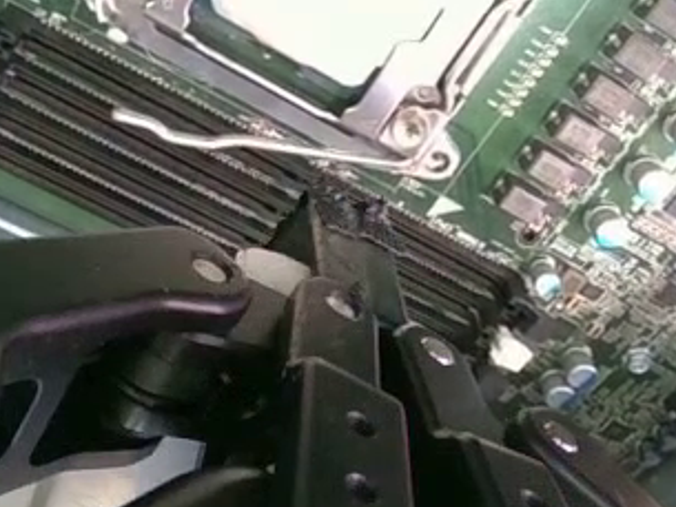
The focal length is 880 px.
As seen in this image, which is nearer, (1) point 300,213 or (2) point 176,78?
(1) point 300,213

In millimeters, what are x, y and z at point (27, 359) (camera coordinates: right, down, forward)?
(-31, 10, 85)

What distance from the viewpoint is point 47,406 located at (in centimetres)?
9.3

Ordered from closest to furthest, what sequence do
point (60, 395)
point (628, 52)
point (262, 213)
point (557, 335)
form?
point (60, 395) → point (628, 52) → point (262, 213) → point (557, 335)

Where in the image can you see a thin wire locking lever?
[211,142]

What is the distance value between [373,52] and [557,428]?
0.100 metres

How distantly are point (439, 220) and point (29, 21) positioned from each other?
0.107 meters

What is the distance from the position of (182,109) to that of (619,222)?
0.106 meters

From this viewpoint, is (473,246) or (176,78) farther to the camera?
(473,246)

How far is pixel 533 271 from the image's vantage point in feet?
0.746

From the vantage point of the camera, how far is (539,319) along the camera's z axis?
8.54 inches

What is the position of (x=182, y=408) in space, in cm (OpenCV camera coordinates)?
(-1.9, 1.9, 10.8)

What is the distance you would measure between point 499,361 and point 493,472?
0.128 m

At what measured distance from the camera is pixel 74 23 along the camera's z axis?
0.194m

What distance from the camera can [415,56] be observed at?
19.4 centimetres

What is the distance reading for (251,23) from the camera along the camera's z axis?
7.38 inches

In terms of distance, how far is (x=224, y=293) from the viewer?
4.23 inches

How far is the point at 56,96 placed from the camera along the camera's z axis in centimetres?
19.8
